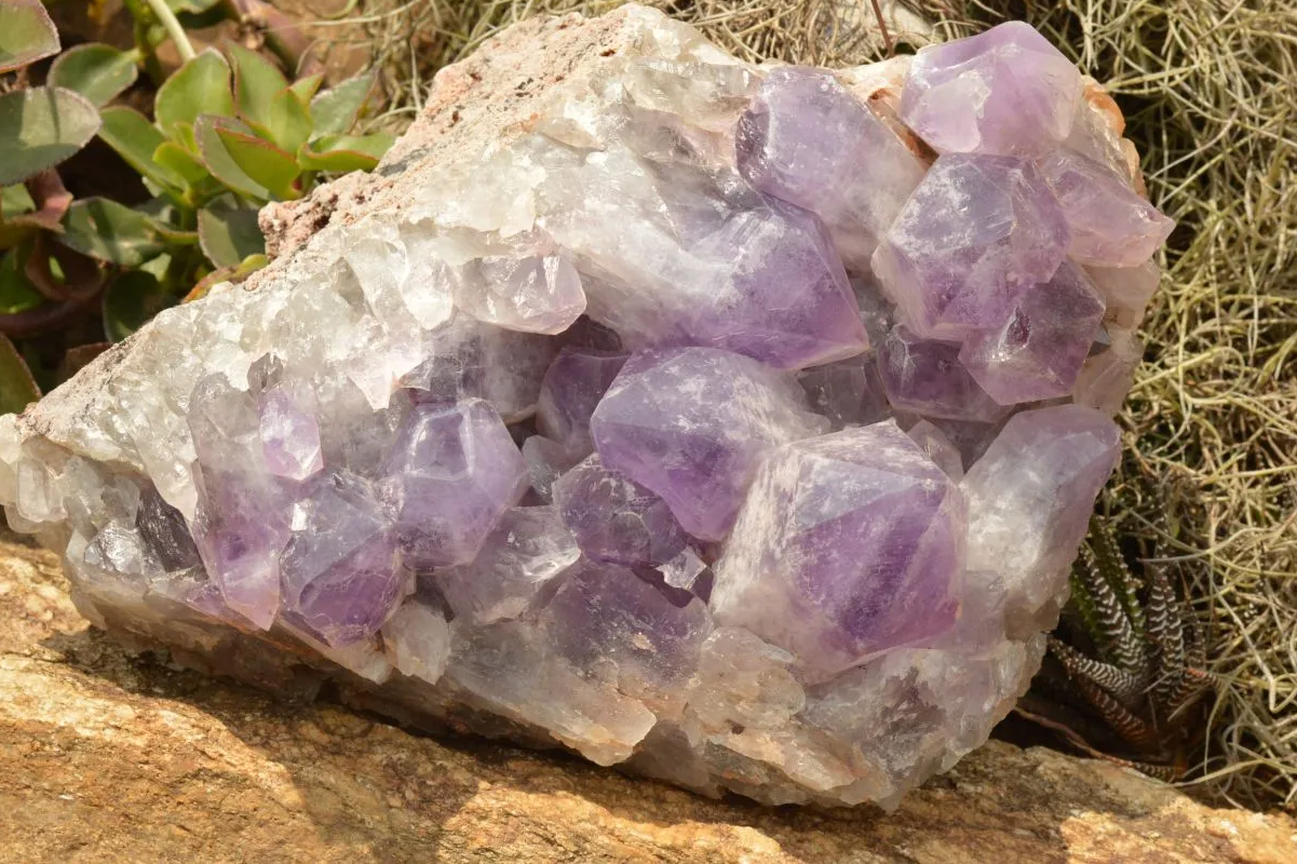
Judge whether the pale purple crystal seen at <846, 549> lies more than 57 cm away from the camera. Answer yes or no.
No.
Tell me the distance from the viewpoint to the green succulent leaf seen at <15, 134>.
50.9 cm.
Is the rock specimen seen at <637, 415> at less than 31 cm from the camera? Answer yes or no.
No.
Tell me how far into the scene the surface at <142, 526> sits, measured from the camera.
43.0 cm.
